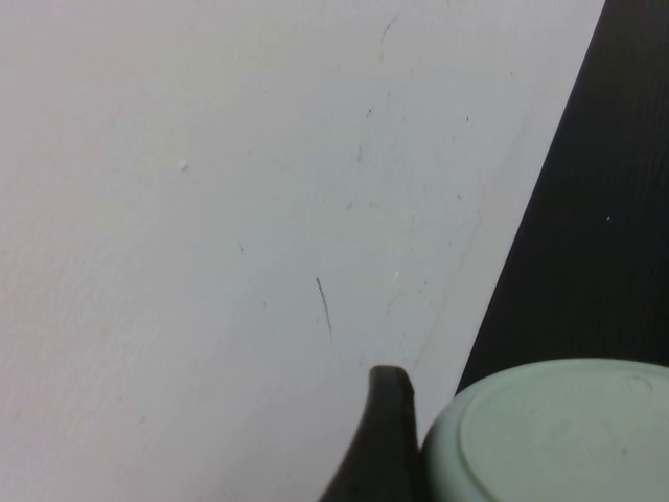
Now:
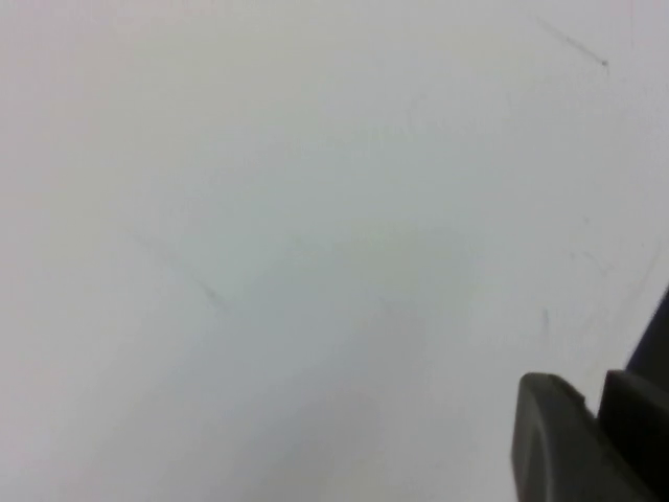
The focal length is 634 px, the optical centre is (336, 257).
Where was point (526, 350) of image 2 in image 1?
[313, 309]
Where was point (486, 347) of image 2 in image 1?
[235, 303]
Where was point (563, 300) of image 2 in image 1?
[362, 240]
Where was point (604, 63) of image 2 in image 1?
out of view
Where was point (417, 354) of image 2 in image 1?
[78, 312]
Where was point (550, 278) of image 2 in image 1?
[331, 207]
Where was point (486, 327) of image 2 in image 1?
[227, 272]
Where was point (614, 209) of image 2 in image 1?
[414, 123]
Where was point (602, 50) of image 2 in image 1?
out of view
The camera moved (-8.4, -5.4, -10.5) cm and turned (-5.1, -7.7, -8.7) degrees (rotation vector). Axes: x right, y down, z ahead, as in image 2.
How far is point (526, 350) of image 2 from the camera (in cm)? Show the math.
In image 1: (313, 309)
Lens distortion: small
Without the rotation = (313, 309) rotated by (5.1, 7.7, 8.7) degrees = (395, 255)
Shift in x = 395 − 526 = -131 px
Pixels from centre = 395 − 336 = 59 px
Depth = (focal length × move right − pixels from centre × move ahead) / shift = (634 × (-8.4) − 59 × (-10.5)) / (-131) = (-5325.6 − (-619.5)) / (-131) = -4706.1 / (-131) = 35.9 cm
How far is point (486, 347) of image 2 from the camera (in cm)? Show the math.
In image 1: (235, 303)
Lens distortion: small
Without the rotation = (235, 303) rotated by (5.1, 7.7, 8.7) degrees = (319, 237)
Shift in x = 319 − 486 = -167 px
Pixels from centre = 319 − 336 = -17 px
Depth = (focal length × move right − pixels from centre × move ahead) / shift = (634 × (-8.4) − (-17) × (-10.5)) / (-167) = (-5325.6 − 178.5) / (-167) = -5504.1 / (-167) = 33.0 cm
